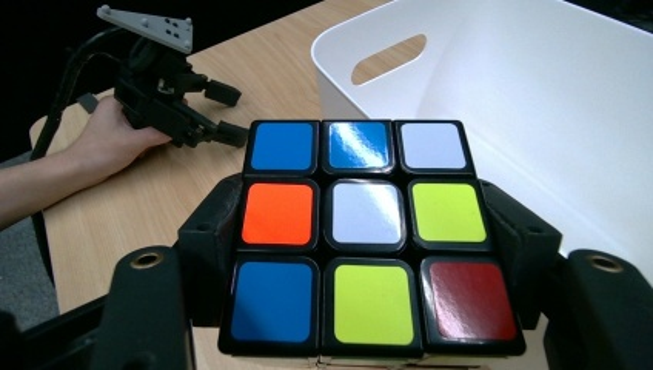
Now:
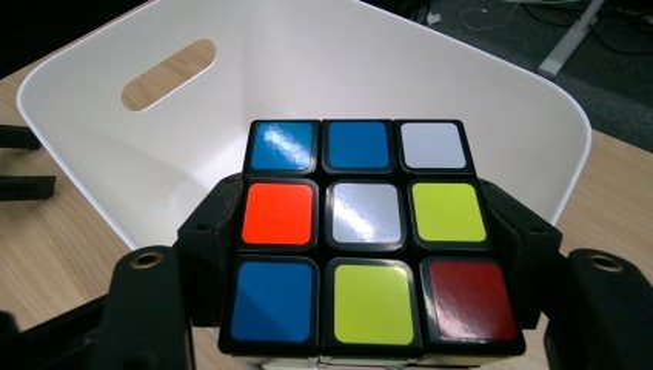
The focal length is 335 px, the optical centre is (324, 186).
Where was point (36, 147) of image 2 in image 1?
[233, 104]
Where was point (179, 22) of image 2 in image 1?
[413, 14]
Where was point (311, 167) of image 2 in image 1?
moved
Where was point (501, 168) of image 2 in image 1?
out of view
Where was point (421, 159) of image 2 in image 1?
moved
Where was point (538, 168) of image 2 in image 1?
out of view
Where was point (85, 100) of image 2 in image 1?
[333, 67]
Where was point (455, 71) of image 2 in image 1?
out of view
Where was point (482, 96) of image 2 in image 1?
out of view
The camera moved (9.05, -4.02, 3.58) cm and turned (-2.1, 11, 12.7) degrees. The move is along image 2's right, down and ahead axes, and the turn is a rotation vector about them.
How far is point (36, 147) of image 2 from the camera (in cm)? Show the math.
In image 1: (233, 104)
Lens distortion: small
Corrected for the turn = (233, 104) rotated by (2.1, -11, -12.7) degrees = (139, 115)
Disparity in x = 139 - 36 = 103 px
Pixels from centre = 139 - 324 = -185 px
Depth = (focal length · move right - pixels from centre · move ahead) / disparity = (335 · 9.05 - (-185) · 3.58) / 103 = (3031.75 - (-662.3)) / 103 = 3694.05 / 103 = 35.9 cm
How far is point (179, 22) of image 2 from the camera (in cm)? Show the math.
In image 1: (413, 14)
Lens distortion: small
Corrected for the turn = (413, 14) rotated by (2.1, -11, -12.7) degrees = (308, -6)
Disparity in x = 308 - 179 = 129 px
Pixels from centre = 308 - 324 = -16 px
Depth = (focal length · move right - pixels from centre · move ahead) / disparity = (335 · 9.05 - (-16) · 3.58) / 129 = (3031.75 - (-57.28)) / 129 = 3089.03 / 129 = 23.9 cm
